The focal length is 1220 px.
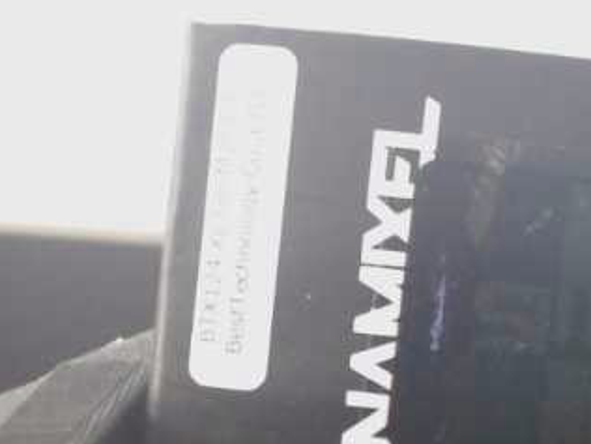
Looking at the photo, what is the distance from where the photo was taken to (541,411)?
0.122 m

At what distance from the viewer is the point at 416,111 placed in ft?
0.409

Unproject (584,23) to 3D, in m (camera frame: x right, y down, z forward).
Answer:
(0.058, -0.040, 0.248)

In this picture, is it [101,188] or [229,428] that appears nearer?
[229,428]

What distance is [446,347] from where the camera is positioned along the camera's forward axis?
0.404 feet

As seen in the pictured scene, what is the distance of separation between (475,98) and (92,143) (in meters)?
0.143

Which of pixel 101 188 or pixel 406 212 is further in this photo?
pixel 101 188

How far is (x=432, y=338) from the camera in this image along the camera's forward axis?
123 mm

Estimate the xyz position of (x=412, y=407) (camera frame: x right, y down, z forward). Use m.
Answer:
(0.012, 0.019, 0.123)

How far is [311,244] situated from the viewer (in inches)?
4.93

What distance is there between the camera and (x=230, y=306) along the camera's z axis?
0.126 m

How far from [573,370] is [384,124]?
3.1cm

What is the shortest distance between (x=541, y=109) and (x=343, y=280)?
0.026 metres

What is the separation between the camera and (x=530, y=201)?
123mm

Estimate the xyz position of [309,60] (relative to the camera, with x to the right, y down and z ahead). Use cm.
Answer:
(0.1, -1.6, 12.6)

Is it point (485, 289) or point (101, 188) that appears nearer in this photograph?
point (485, 289)

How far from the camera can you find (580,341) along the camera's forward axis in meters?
0.122

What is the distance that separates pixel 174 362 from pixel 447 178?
0.111 feet

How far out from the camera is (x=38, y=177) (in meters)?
0.255

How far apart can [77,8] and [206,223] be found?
5.73 inches

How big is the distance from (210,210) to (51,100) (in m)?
0.140
